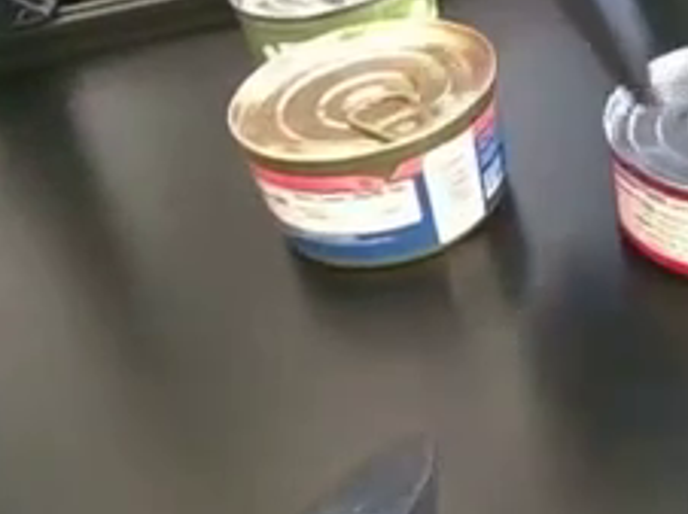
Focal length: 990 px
Q1. Test: the gold-lidded tin at <363, 114> width greater than 20cm? Yes or no?
A1. No

Q2. Find the depth of the gold-lidded tin at <363, 114>.
A2. Approximately 30.0cm

